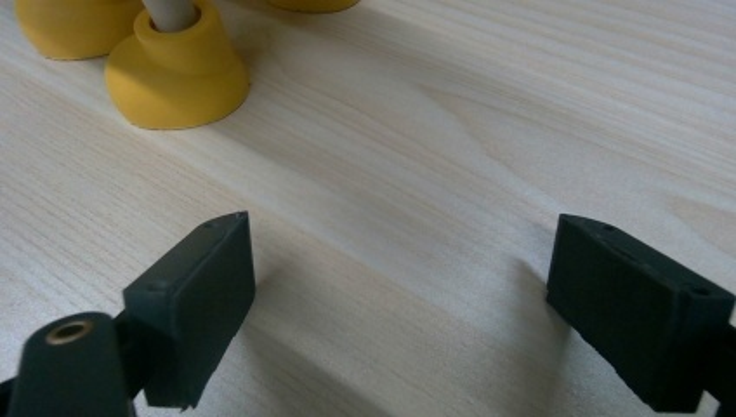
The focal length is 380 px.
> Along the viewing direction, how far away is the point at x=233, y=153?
about 5 in
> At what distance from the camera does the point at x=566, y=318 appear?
about 4 in
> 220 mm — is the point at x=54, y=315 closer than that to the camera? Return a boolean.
true
